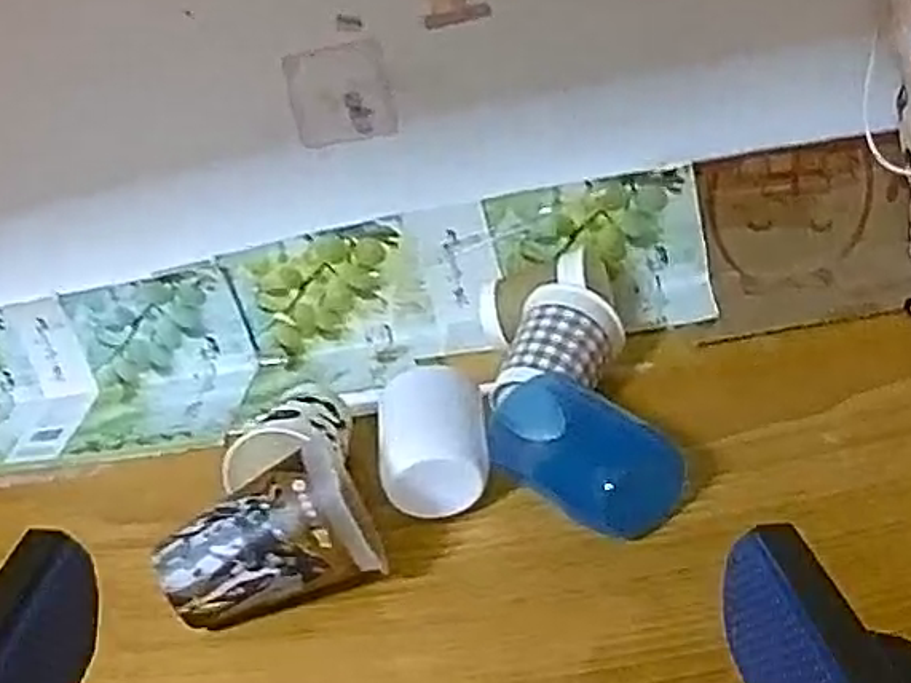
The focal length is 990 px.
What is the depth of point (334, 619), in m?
0.507
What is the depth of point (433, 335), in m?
0.760
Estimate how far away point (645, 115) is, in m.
0.670
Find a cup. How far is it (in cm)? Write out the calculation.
Position in the image: (429, 406)
Edges: (378, 446), (486, 437)
Apparent size = sqrt((486 - 378)^2 + (446 - 437)^2) = 108 px
Actual size ≈ 6.2 cm
Distance from the camera = focal length * actual size / apparent size = 990 * 6.2 / 108 = 56.8 cm
